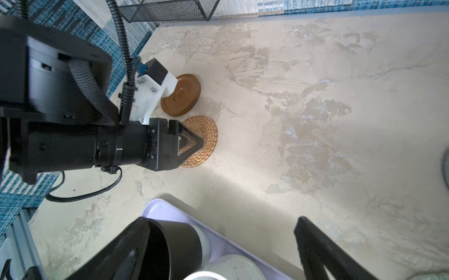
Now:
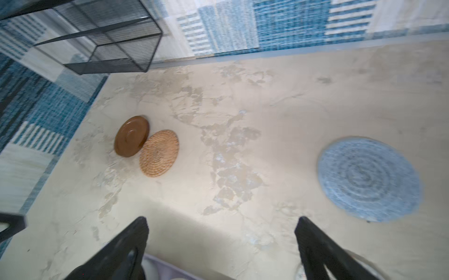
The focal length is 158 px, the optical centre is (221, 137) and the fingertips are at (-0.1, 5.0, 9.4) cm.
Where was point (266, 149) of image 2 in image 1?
[360, 130]
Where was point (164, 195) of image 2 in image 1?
[217, 163]
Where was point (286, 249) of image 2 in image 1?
[385, 255]
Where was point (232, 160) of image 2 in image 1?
[308, 136]
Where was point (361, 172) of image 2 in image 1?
out of view
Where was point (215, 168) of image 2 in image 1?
[284, 143]
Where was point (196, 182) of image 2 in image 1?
[258, 155]
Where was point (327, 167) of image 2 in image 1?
out of view
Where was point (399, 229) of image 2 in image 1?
out of view
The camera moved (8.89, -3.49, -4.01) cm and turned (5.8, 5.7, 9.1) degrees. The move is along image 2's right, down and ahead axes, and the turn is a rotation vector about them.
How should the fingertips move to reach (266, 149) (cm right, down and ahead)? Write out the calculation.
Match in image 1: (360, 130)
Lens distortion: small
Corrected for the turn = (360, 130) rotated by (-5.8, -5.7, -9.1) degrees = (332, 127)
Disparity in x = 332 - 266 = 66 px
Pixels from centre = 332 - 221 = 111 px
Depth = (focal length × move right - pixels from centre × move ahead) / disparity = (158 × 8.89 - 111 × (-4.01)) / 66 = (1404.62 - (-445.11)) / 66 = 1849.73 / 66 = 28.0 cm
Right of the camera ≈ 7.9 cm
Down from the camera ≈ 1.9 cm
From the fingertips = (right, down, depth) - fingertips = (7.9, 1.9, 28.0) - (-0.1, 5.0, 9.4) = (8.0, -3.1, 18.6) cm
Between the fingers? no
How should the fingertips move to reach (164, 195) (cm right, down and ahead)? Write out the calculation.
Match in image 1: (217, 163)
Lens distortion: small
Corrected for the turn = (217, 163) rotated by (-5.8, -5.7, -9.1) degrees = (207, 182)
Disparity in x = 207 - 164 = 43 px
Pixels from centre = 207 - 221 = -14 px
Depth = (focal length × move right - pixels from centre × move ahead) / disparity = (158 × 8.89 - (-14) × (-4.01)) / 43 = (1404.62 - 56.14) / 43 = 1348.48 / 43 = 31.4 cm
Right of the camera ≈ -11.4 cm
Down from the camera ≈ 10.8 cm
From the fingertips = (right, down, depth) - fingertips = (-11.4, 10.8, 31.4) - (-0.1, 5.0, 9.4) = (-11.3, 5.8, 22.0) cm
Between the fingers? no
